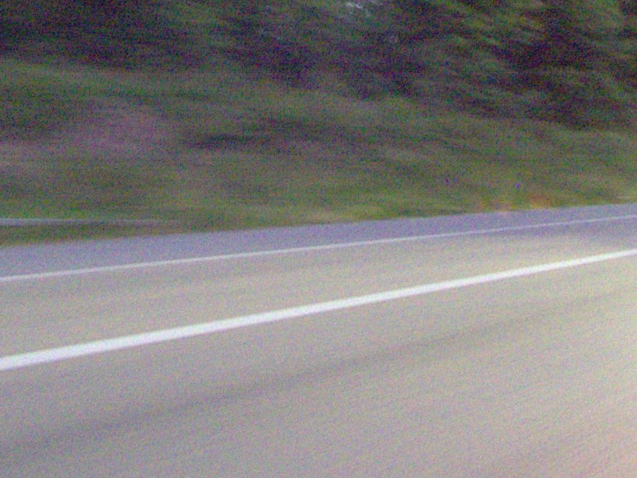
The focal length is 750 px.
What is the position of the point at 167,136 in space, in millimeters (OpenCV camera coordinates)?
(-3794, -2447, 18231)

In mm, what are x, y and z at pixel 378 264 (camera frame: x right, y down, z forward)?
(822, 333, 10816)

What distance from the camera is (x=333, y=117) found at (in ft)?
75.0

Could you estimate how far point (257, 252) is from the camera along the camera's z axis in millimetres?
12040

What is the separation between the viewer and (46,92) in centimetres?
1612

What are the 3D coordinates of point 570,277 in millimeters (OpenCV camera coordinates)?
(3180, 447, 10062)

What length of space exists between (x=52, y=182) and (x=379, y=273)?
8.00 metres

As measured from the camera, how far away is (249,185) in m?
18.5

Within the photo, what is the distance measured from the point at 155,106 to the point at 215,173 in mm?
2674

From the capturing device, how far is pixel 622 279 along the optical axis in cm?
996

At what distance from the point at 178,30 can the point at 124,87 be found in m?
5.34

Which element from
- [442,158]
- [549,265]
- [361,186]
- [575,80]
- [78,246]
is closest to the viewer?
[549,265]

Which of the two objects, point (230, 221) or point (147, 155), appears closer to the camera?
point (230, 221)

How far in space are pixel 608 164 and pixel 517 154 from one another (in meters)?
7.43

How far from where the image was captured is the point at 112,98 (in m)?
18.5

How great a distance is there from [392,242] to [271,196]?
5268 millimetres

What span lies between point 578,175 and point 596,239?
1641 cm

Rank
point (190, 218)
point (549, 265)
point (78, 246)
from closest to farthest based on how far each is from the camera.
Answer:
1. point (549, 265)
2. point (78, 246)
3. point (190, 218)

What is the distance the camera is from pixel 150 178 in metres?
16.5

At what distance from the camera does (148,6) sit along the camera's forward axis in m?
22.7

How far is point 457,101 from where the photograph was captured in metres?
33.4

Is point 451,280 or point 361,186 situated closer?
point 451,280

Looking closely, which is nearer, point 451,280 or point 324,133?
point 451,280
